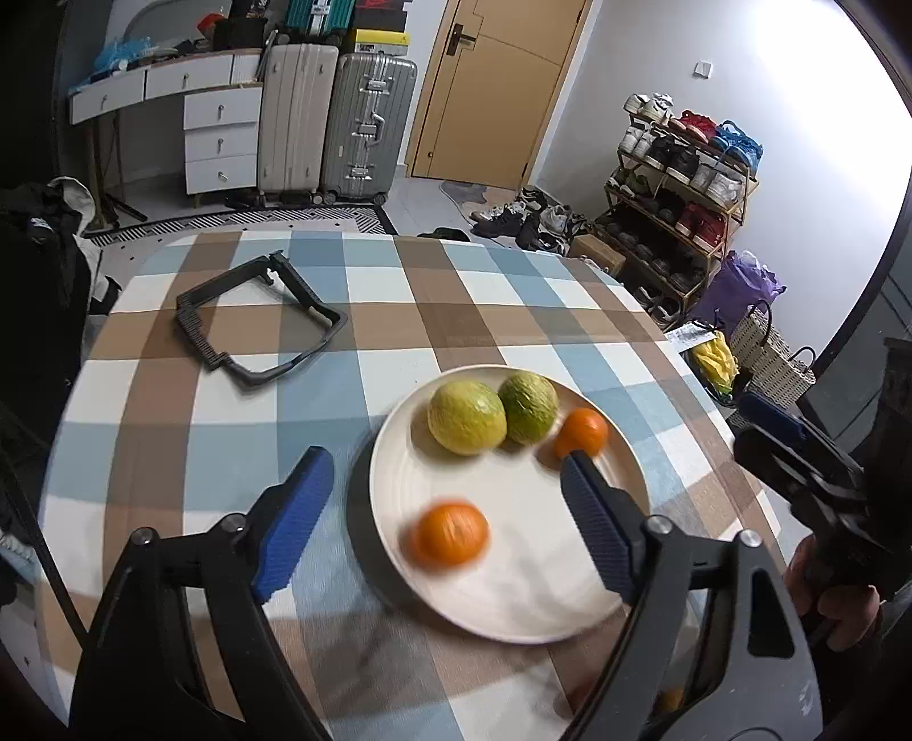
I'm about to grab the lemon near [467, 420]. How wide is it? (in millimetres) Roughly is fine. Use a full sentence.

To grasp the lemon near [467, 420], the gripper must open about 48 mm.

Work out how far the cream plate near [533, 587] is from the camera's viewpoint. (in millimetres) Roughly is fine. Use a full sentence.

From the lens, the cream plate near [533, 587] is about 176 mm away.

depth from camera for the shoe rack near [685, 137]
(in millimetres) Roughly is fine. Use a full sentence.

From the viewpoint of this photo, the shoe rack near [685, 137] is 1035 mm away.

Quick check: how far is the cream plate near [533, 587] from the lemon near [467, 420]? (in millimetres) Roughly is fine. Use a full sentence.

A straight line from the cream plate near [533, 587] to the lemon near [467, 420] would be 115 mm long.

